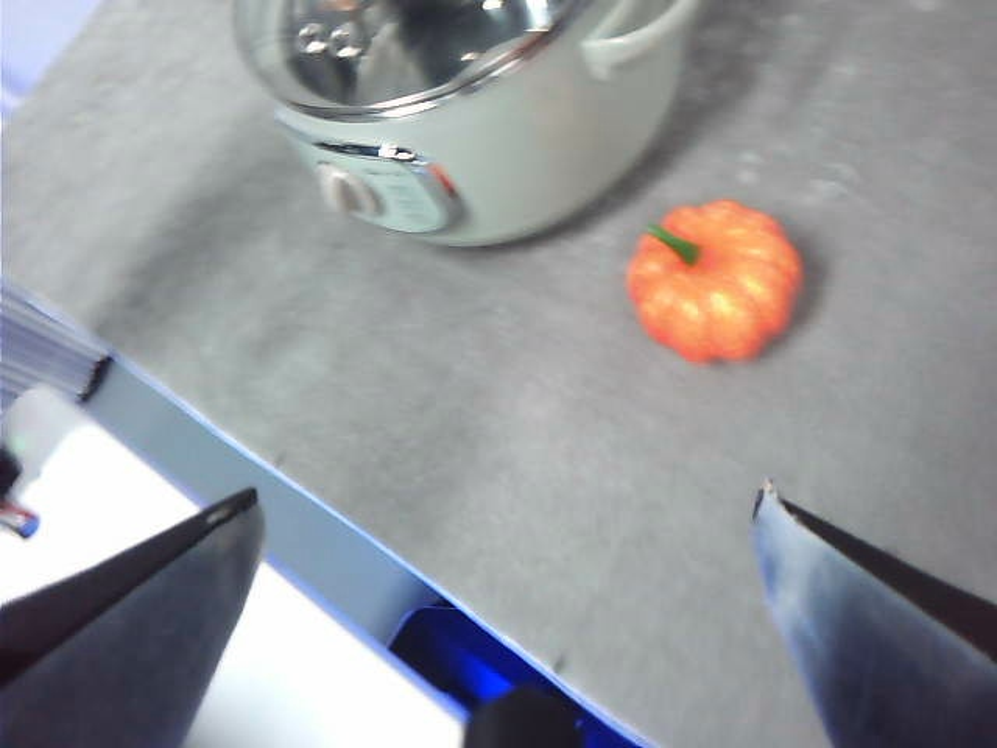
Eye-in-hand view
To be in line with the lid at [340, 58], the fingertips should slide 114 millimetres to the left.
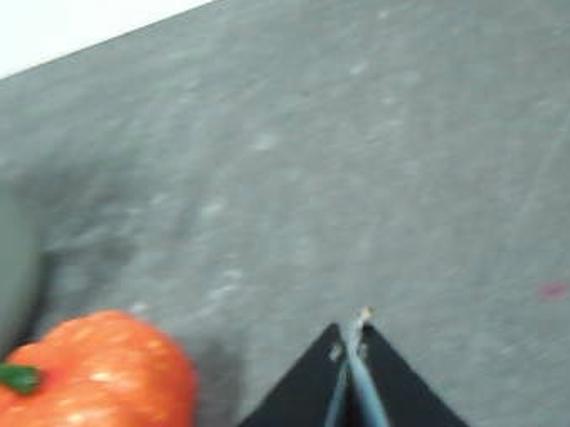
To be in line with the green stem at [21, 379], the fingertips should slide 118 millimetres to the left.
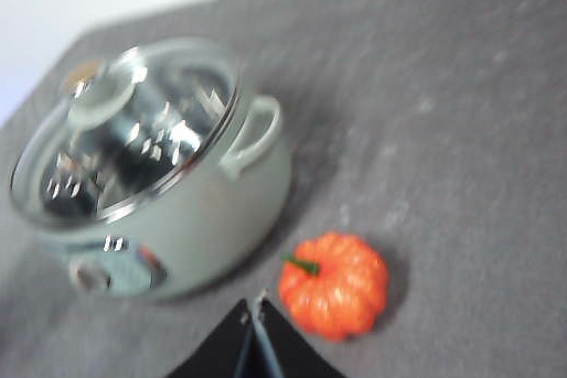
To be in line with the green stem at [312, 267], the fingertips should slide 45 millimetres to the right.
